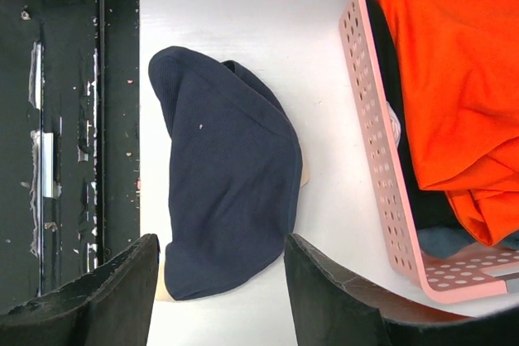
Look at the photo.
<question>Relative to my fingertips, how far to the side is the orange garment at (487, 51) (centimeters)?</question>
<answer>Right: 20.3cm.</answer>
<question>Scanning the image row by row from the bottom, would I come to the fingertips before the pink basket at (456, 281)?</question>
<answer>No.</answer>
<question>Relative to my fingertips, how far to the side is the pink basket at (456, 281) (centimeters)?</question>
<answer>Right: 19.6cm.</answer>
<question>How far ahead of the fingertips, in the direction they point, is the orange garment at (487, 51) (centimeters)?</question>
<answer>Around 17.7cm.</answer>
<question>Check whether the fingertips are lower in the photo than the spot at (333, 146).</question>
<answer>Yes.</answer>
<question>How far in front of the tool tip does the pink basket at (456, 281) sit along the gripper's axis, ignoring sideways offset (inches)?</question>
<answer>Around 2.1in.</answer>
